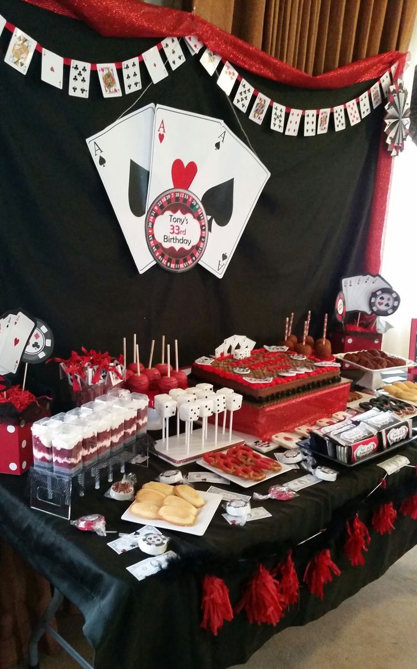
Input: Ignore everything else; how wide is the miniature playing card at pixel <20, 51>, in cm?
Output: 6.2cm
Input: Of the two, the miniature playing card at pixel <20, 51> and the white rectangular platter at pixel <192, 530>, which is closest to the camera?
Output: The white rectangular platter
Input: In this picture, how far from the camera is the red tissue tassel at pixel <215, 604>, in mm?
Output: 1390mm
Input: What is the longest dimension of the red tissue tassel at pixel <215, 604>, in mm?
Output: 114mm
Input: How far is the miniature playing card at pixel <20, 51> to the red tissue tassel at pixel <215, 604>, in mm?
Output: 1294mm
